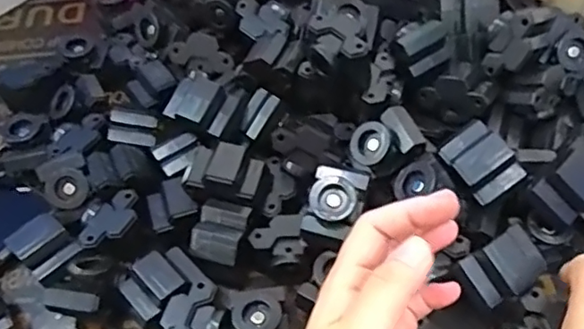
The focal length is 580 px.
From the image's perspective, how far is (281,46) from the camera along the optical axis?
49.7 cm

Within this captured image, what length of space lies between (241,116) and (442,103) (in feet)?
0.537

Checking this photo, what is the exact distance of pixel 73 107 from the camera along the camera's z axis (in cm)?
52.4

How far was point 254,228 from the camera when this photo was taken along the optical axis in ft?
1.400

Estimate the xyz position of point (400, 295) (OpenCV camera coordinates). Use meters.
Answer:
(0.049, 0.059, 0.255)

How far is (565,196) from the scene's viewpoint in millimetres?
401

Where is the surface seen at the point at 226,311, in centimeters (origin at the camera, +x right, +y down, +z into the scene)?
(-4.5, 10.2, 39.2)

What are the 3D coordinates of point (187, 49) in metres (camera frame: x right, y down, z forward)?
(-0.092, -0.099, 0.529)

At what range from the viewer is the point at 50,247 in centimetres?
43.0

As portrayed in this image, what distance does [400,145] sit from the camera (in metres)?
0.424

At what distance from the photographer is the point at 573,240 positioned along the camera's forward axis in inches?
16.15

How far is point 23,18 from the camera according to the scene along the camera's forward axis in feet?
2.218

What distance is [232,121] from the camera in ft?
1.558

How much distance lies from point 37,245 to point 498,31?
392mm
